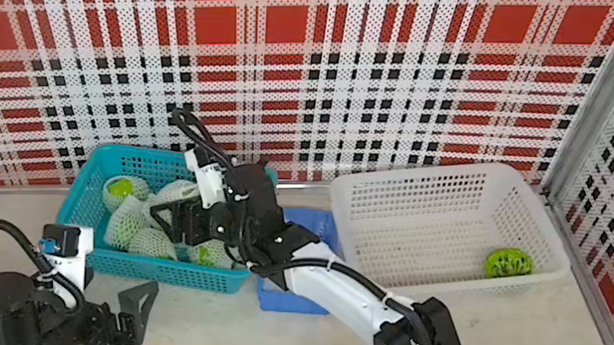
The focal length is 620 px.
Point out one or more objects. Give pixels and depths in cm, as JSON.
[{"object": "green custard apple", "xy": [501, 262], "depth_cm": 103.0}]
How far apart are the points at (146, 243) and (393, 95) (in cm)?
51.9
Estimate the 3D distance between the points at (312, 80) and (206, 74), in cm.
18.6
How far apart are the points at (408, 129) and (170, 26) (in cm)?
49.1
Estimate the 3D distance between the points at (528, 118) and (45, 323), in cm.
95.1
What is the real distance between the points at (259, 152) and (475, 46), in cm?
42.9
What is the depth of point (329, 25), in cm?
101.7
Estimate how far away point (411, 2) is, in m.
0.982
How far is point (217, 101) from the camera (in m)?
1.135
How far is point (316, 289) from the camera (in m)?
0.758
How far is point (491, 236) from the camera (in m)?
1.141
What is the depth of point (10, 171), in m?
1.257
